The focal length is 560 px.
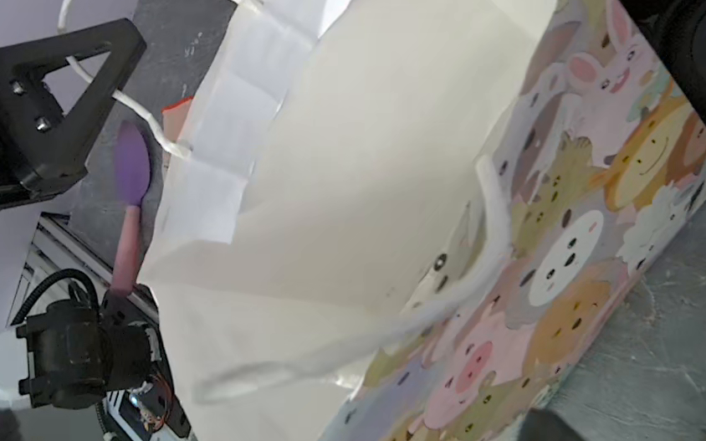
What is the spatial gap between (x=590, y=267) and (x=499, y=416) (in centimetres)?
8.9

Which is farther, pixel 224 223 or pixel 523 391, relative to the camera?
pixel 523 391

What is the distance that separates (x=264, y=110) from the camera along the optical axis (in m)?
0.244

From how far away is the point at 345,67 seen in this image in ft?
0.766

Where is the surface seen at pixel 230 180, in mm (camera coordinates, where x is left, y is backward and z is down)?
(56, -249, -18)

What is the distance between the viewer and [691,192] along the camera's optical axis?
1.142 feet

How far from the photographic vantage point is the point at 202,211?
0.248 m

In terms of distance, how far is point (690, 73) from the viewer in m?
0.348

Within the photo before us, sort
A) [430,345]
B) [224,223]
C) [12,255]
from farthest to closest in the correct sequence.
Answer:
1. [12,255]
2. [224,223]
3. [430,345]

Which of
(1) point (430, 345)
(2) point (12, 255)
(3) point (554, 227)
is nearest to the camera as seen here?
(1) point (430, 345)

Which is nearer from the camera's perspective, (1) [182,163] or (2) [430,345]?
(2) [430,345]

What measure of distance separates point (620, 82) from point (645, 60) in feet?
0.054

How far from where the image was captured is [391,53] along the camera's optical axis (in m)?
0.227

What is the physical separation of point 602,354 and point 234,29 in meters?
0.310

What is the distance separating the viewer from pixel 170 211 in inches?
9.76

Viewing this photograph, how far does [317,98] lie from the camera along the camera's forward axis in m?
0.241

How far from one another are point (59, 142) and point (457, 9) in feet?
0.609

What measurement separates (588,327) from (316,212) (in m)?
0.193

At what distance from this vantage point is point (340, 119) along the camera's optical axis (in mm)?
242

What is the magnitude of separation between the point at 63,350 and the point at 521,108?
1.583ft

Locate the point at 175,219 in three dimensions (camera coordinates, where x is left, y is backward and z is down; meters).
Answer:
(0.081, -0.248, -0.001)

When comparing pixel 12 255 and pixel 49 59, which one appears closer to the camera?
pixel 49 59

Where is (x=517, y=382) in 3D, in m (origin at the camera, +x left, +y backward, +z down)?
(-0.077, -0.311, 0.071)
